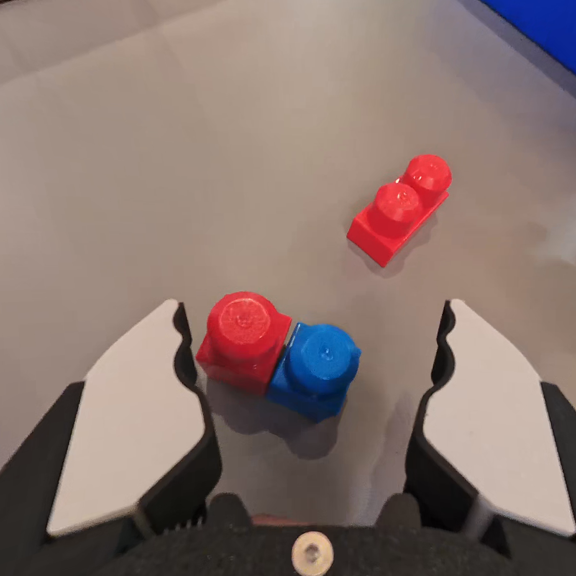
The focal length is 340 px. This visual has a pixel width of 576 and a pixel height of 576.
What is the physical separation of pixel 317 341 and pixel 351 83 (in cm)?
23.6

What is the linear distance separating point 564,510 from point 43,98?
311 millimetres

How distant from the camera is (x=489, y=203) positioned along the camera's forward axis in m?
0.238

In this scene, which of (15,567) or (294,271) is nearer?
(15,567)

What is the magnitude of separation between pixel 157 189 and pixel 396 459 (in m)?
0.203

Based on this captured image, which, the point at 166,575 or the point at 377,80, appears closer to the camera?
the point at 166,575

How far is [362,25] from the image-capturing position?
30.8 cm

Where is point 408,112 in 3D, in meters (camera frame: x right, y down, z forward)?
(0.096, -0.134, 0.269)

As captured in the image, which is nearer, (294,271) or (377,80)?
(294,271)

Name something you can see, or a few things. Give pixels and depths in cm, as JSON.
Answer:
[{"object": "grey table", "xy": [177, 180], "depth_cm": 22.0}, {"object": "blue one-stud block", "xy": [316, 371], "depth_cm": 12.0}, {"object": "red one-stud block", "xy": [242, 342], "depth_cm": 12.1}, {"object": "flat red two-stud block", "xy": [399, 210], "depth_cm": 17.9}]

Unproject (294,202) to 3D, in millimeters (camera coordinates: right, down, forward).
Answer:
(6, -53, 222)

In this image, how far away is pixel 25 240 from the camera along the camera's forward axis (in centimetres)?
19.4

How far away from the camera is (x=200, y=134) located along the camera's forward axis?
23.8cm

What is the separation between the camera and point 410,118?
0.873ft

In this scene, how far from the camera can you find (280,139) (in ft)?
0.799

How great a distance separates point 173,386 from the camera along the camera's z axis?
0.276 feet

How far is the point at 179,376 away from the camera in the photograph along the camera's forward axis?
8.9 centimetres
